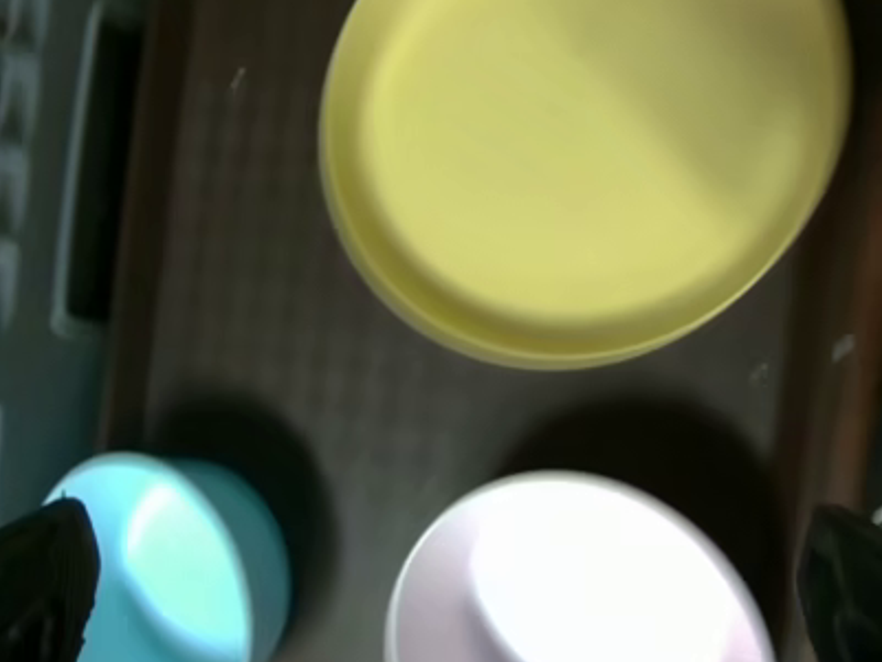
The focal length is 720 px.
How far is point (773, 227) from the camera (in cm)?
23.6
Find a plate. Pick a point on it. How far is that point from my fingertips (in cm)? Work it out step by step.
Where the fingertips would meet: at (436, 566), depth ≈ 9.5 cm
Plate: at (588, 122), depth ≈ 26.6 cm
Forward = object depth − fingertip depth = 26.6 − 9.5 = 17.1 cm
Right of the fingertips ≈ 5.6 cm
Down from the fingertips ≈ -10.3 cm
Straight-line distance = √(forward² + right² + down²) = √(17.1² + 5.6² + (-10.3)²) = 20.7 cm
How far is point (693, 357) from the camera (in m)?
0.253
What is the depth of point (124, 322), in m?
0.338
